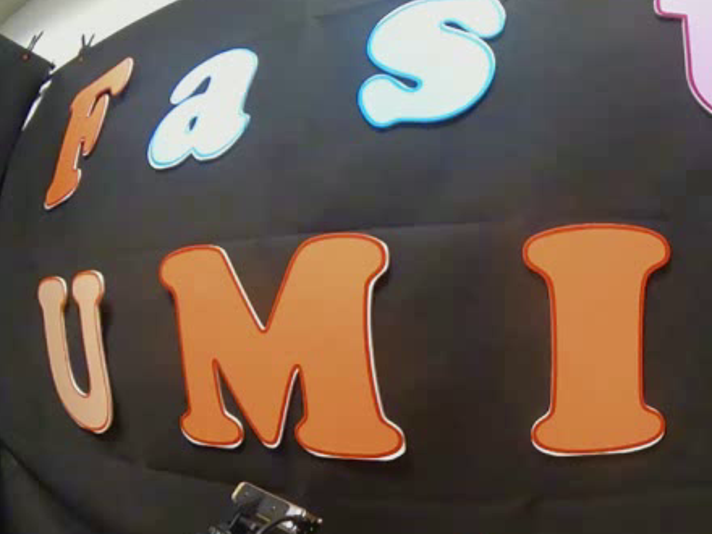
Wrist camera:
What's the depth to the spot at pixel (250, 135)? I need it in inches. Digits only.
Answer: 28.9
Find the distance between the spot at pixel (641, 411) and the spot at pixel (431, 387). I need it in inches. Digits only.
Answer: 10.0
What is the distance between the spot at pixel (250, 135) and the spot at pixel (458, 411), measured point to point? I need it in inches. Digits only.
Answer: 20.4
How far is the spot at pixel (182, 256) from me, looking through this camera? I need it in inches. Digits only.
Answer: 29.0
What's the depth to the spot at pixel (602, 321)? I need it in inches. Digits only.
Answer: 20.4
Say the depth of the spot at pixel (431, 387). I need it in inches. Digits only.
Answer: 23.4
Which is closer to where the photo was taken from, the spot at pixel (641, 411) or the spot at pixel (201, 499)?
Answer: spot at pixel (641, 411)
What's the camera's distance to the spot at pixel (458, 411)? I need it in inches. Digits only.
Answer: 23.0
